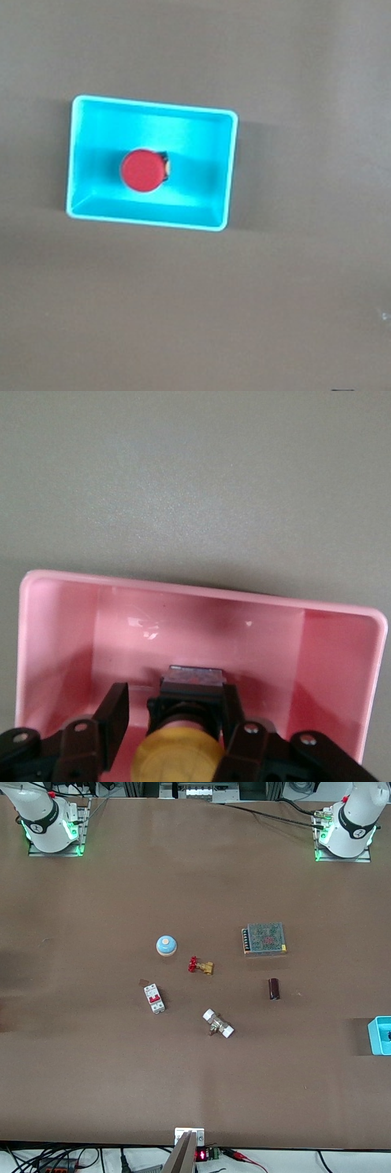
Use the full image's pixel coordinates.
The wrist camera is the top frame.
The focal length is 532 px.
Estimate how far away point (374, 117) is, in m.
0.543
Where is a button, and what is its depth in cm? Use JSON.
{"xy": [141, 171], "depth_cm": 46.3}
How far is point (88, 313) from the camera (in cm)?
56.3
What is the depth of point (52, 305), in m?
0.560
